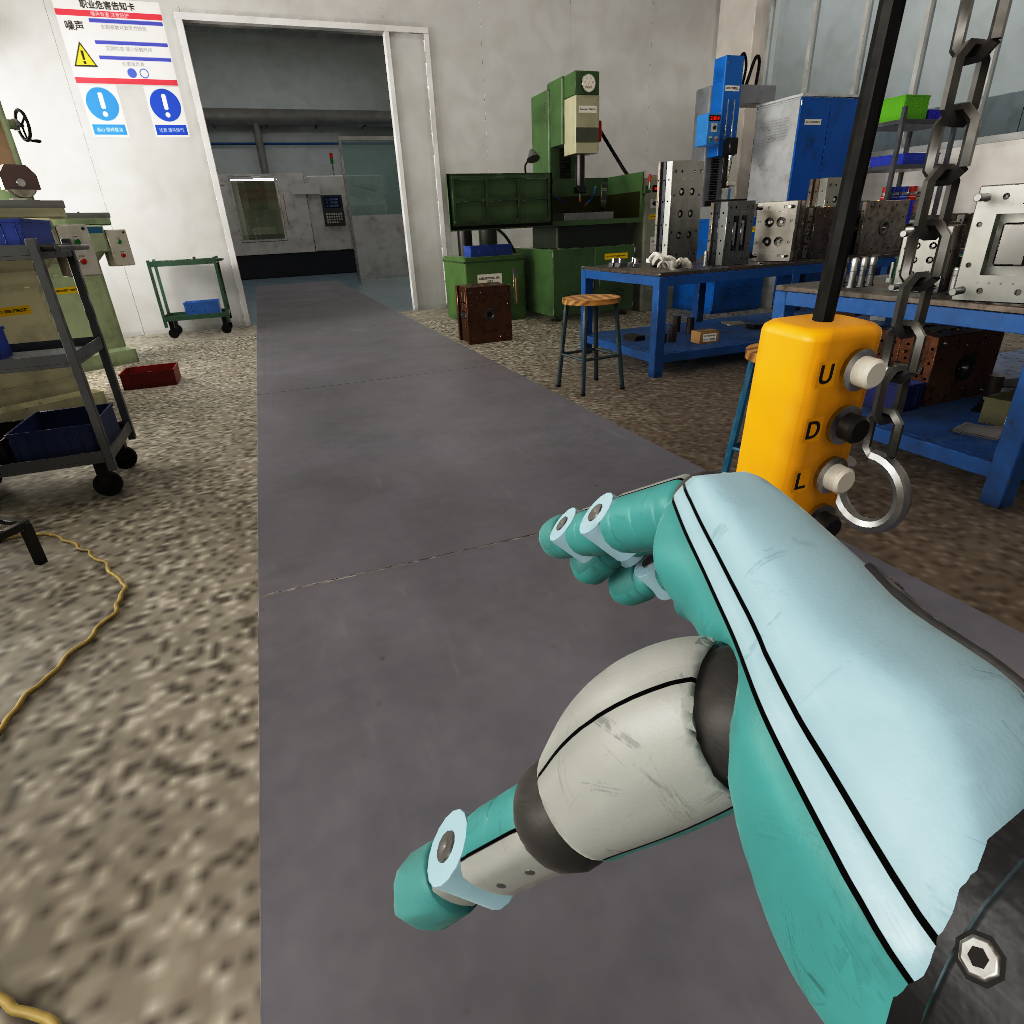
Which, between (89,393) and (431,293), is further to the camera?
(431,293)

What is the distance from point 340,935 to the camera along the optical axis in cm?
76.1

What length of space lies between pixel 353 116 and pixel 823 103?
40.791 feet

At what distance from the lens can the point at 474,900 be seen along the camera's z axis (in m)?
0.135

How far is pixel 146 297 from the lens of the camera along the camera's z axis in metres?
5.772

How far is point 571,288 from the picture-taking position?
5.390m

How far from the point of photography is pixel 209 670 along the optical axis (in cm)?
124.6

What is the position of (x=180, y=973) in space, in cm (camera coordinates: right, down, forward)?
(-41.0, 57.1, 73.2)

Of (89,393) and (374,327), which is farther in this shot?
(374,327)

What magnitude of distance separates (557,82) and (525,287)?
5.540ft

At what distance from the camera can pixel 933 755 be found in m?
0.064

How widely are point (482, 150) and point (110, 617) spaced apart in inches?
254.69

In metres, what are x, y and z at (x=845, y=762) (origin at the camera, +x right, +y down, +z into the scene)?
(0.039, 0.029, 0.068)

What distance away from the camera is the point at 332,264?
1371.2cm

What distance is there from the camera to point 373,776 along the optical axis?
982 millimetres

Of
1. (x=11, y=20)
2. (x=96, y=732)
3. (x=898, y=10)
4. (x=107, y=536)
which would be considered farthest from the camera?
(x=11, y=20)

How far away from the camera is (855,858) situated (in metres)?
0.063

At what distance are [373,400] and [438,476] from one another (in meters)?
1.227

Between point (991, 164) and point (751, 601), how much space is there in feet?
21.556

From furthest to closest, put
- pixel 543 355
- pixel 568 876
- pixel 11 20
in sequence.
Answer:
pixel 11 20, pixel 543 355, pixel 568 876

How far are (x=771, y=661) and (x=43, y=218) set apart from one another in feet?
12.732

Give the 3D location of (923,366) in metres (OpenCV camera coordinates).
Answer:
(1.542, -0.545, 2.215)

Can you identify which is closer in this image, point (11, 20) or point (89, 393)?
point (89, 393)
